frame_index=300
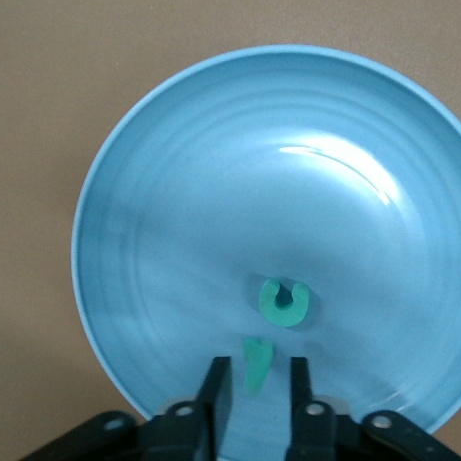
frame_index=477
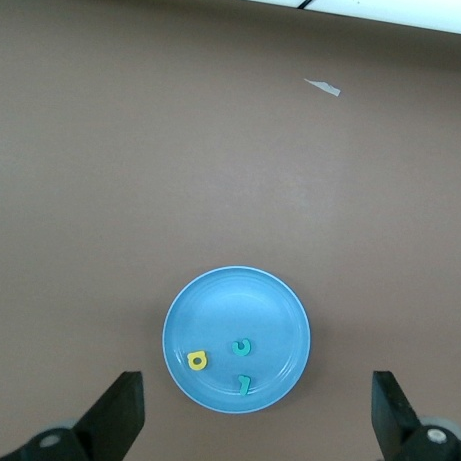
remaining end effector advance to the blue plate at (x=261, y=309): 14.6 in
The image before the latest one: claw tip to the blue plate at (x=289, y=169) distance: 3.8 in
